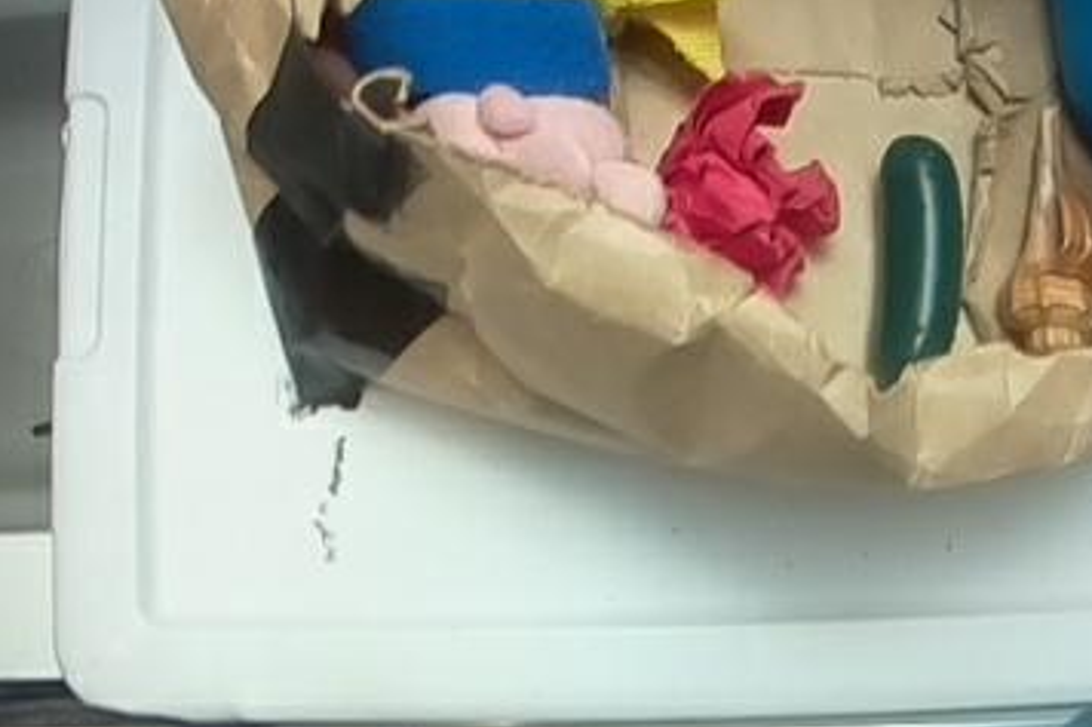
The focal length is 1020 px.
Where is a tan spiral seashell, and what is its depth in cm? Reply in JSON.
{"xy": [1056, 262], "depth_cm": 26.9}
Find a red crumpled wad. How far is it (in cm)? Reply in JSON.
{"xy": [749, 179], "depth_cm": 25.9}
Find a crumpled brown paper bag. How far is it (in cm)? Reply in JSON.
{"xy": [615, 308], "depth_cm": 18.8}
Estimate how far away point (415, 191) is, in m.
0.193
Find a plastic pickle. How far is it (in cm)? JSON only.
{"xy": [915, 256], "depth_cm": 27.6}
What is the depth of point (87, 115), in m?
0.307
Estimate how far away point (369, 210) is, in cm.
19.9
